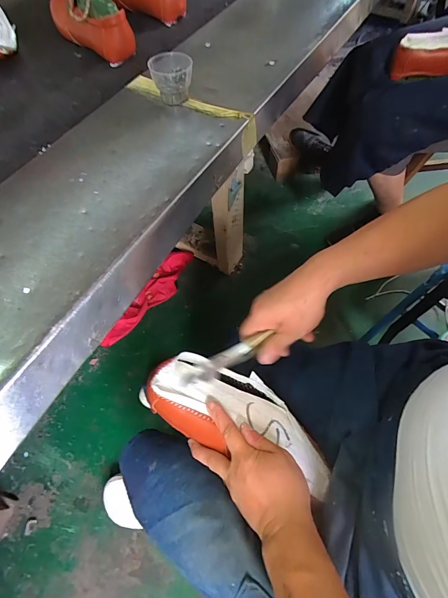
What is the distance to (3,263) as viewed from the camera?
38.0 cm

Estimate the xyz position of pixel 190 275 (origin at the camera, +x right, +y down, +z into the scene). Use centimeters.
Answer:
(-11.6, -8.3, 115.0)

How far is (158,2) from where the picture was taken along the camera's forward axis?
0.707 m

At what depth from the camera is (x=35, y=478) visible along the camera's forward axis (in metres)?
0.907

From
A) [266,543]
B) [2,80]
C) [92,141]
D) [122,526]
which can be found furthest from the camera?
[122,526]

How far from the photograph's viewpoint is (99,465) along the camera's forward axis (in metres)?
0.909

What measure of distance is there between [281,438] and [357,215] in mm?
1055

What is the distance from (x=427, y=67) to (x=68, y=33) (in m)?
0.810

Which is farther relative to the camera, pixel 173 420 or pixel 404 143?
pixel 404 143

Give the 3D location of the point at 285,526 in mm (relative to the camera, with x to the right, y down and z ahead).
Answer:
(59, 218, 319)

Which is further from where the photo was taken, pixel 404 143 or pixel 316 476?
pixel 404 143

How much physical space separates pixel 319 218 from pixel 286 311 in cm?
101.1

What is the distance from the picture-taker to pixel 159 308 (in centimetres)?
111.6

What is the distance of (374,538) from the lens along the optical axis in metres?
0.337

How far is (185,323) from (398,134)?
79.8 centimetres

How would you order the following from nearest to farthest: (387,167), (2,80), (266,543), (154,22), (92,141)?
(266,543) → (92,141) → (2,80) → (154,22) → (387,167)

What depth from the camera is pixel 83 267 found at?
37.5 centimetres

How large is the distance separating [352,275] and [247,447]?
0.228 m

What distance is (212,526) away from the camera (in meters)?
0.378

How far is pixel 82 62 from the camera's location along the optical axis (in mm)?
658

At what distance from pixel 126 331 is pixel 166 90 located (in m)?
0.765

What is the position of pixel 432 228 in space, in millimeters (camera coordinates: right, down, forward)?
(217, -74, 341)

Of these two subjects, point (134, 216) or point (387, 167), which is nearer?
point (134, 216)
